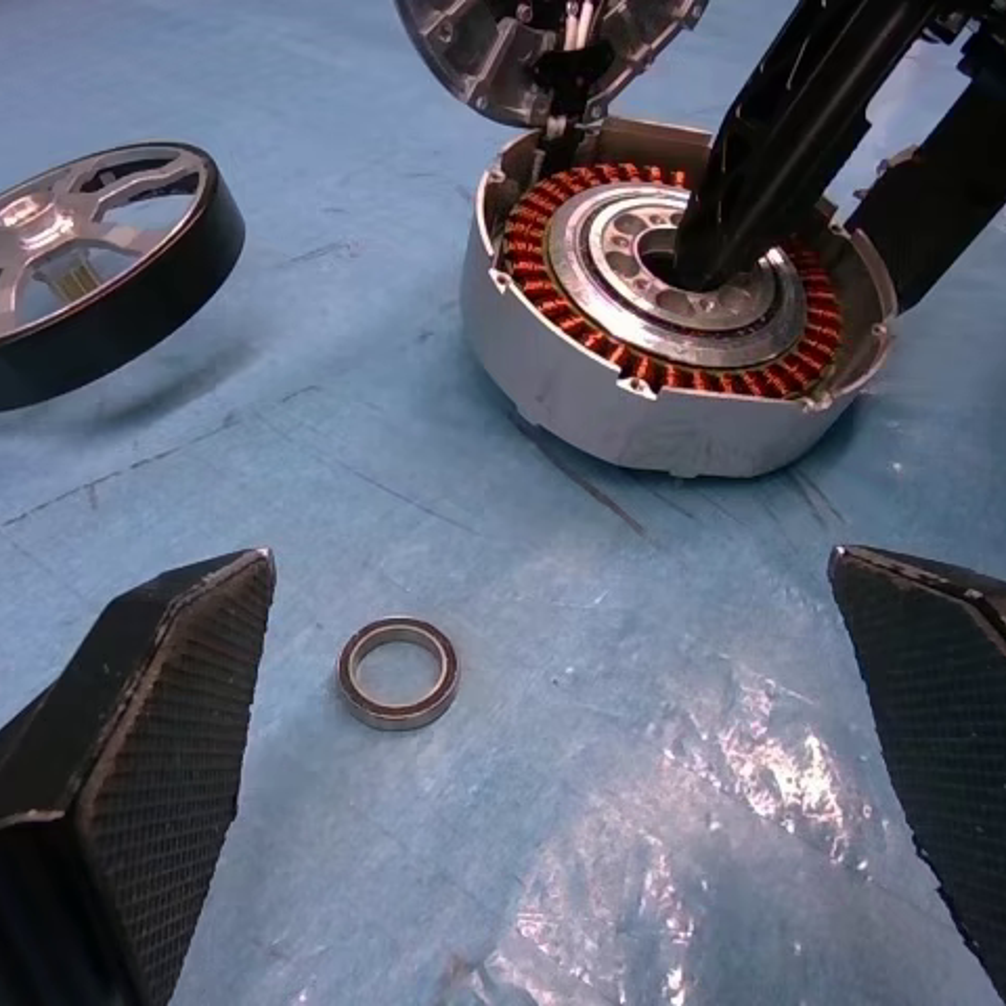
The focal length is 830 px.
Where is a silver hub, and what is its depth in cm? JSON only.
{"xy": [613, 235], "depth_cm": 17.5}
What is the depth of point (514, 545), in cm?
16.1
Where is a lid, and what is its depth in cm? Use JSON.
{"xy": [476, 47], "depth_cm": 16.6}
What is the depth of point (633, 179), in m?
0.190
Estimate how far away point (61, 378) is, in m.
0.163
